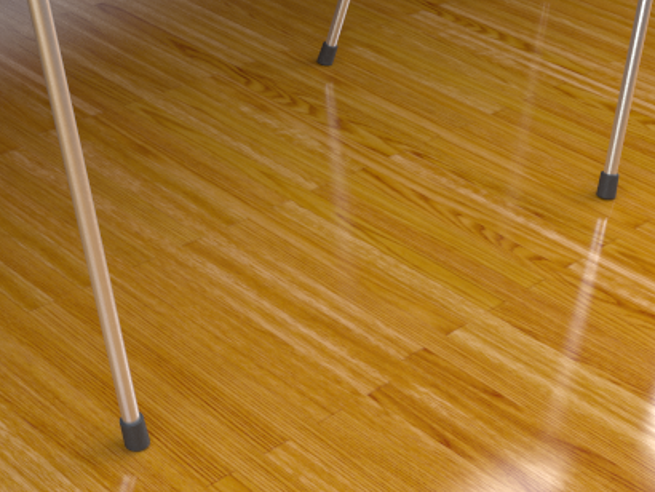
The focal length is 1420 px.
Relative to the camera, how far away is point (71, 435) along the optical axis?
96 cm

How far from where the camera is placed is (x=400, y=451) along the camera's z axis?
0.98 metres

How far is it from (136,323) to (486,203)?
372 mm

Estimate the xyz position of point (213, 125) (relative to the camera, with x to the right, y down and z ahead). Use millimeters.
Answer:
(-112, -118, 1377)

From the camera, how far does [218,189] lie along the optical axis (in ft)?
4.17

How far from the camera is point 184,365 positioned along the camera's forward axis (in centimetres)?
104

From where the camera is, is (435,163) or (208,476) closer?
(208,476)

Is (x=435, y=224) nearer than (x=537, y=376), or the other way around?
(x=537, y=376)

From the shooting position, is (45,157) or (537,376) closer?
(537,376)

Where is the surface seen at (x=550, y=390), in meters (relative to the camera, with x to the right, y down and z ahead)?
(0.16, 0.11, 1.06)

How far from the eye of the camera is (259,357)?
1.06 metres

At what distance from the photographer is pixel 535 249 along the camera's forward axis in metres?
1.23

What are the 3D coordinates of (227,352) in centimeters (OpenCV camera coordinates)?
(-8, 8, 106)

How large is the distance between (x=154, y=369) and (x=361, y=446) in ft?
0.54

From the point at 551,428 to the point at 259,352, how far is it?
0.22 meters

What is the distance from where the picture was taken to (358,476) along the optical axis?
0.96 m

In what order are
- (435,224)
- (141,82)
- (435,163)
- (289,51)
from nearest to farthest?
(435,224) < (435,163) < (141,82) < (289,51)

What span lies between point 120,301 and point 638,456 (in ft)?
1.32

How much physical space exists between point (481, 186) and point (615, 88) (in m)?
0.30

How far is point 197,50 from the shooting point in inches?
60.1

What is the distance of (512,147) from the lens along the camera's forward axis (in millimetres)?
1394

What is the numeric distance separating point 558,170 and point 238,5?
48 cm

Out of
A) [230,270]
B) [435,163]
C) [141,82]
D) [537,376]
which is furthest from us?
[141,82]
